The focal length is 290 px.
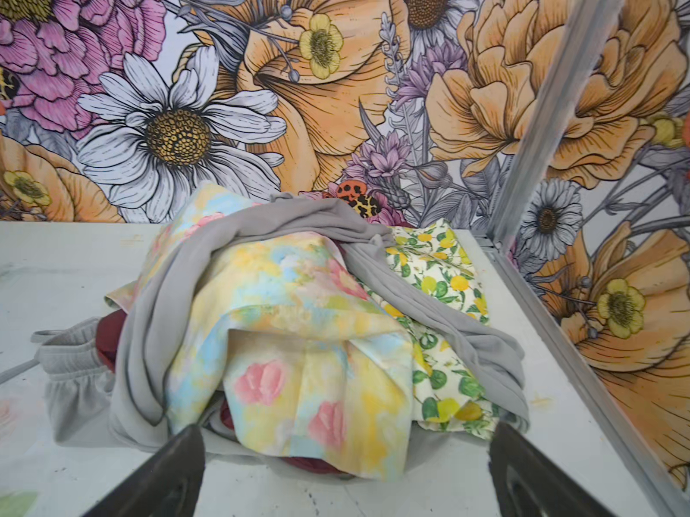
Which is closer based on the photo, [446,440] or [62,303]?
[446,440]

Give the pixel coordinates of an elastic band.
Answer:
(74,359)

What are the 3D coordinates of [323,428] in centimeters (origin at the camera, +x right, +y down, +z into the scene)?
(-1.4, 10.1, 17.8)

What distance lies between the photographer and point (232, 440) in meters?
0.235

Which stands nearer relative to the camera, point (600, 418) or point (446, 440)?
point (446, 440)

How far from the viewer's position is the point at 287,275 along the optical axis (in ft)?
0.640

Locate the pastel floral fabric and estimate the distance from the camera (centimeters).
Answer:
(299, 358), 21.2 centimeters

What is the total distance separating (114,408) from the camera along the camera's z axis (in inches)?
7.81

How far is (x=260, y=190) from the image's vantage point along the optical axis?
1.699 ft

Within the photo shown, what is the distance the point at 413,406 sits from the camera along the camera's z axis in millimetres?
213

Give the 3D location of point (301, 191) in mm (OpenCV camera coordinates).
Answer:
(-78, -108, 522)

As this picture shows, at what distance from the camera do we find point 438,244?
0.469 metres

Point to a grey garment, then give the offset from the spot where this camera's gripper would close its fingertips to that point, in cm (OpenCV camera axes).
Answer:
(174, 313), offset (-11.7, -1.9, 10.7)

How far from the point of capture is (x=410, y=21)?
399mm

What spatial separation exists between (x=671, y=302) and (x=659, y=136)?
166mm

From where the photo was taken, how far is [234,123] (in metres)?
0.458

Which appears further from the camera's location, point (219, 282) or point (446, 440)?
point (446, 440)

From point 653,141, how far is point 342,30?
385 millimetres

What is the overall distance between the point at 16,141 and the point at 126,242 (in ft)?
0.718

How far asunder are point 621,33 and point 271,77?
0.443 meters
